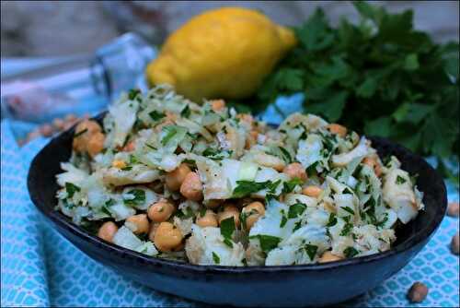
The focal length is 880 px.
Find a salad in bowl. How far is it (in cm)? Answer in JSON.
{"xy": [230, 184], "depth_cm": 37.3}
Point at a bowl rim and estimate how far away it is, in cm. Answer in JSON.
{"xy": [234, 270], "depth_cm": 34.3}
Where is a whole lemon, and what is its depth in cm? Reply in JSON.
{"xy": [221, 53], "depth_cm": 55.4}
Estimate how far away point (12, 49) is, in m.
0.680
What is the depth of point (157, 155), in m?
0.391
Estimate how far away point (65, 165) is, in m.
0.438
